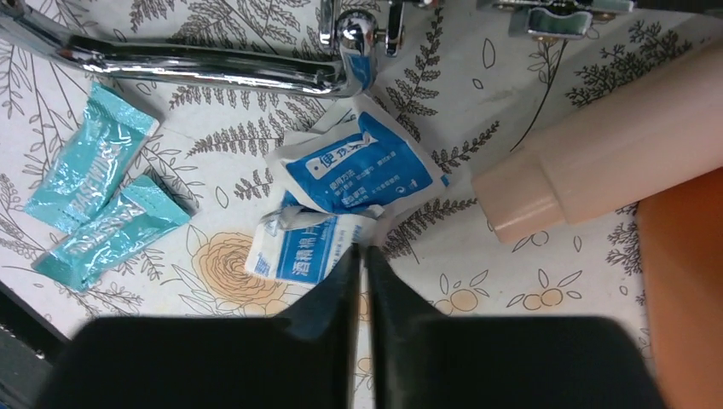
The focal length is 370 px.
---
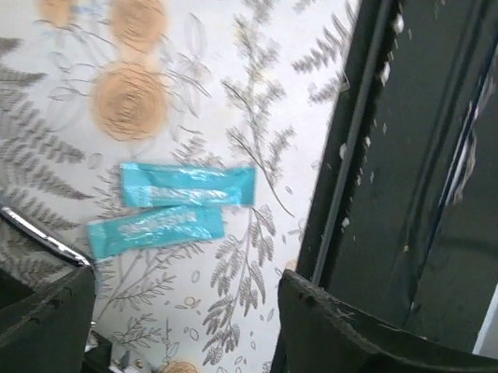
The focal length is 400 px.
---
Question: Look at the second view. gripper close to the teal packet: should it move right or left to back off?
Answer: Right.

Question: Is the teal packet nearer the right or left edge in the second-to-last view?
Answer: Left.

